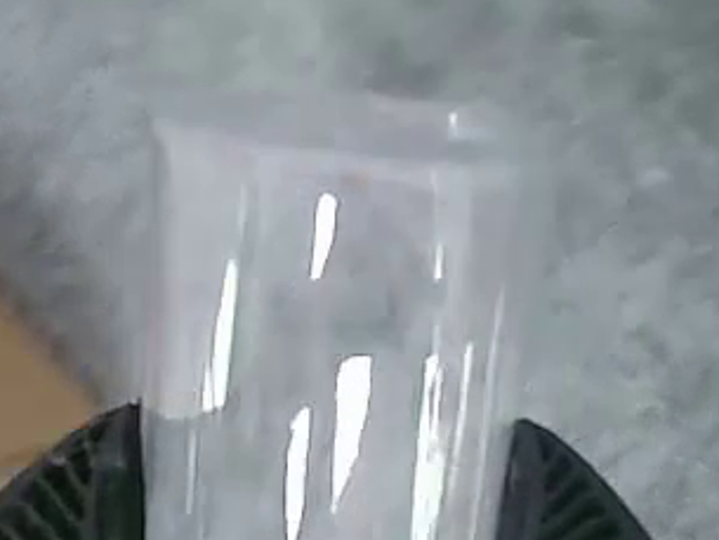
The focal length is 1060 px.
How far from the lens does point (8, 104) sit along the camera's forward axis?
265 mm

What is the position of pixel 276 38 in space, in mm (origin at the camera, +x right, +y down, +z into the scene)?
(-18, -51, 234)

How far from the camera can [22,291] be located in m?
0.264

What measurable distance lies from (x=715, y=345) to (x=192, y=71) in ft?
0.418

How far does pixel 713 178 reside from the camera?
19.7 cm

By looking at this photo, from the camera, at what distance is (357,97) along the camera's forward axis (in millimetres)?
226

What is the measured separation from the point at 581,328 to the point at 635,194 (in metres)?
0.028

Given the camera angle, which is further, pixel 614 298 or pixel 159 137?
pixel 159 137

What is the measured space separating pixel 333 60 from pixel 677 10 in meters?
0.070

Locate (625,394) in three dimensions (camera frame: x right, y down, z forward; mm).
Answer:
(51, 24, 204)

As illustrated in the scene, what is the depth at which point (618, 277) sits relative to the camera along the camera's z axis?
204 mm

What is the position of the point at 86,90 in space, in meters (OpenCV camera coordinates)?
(-0.066, -0.043, 0.255)

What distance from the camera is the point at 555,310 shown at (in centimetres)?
20.9

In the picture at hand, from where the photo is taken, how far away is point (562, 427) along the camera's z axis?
20.9 centimetres

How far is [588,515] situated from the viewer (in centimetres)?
11.5

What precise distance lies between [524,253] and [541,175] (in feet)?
0.051

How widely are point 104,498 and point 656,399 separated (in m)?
0.120

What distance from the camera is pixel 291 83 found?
0.763 ft

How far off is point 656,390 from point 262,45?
0.363 ft
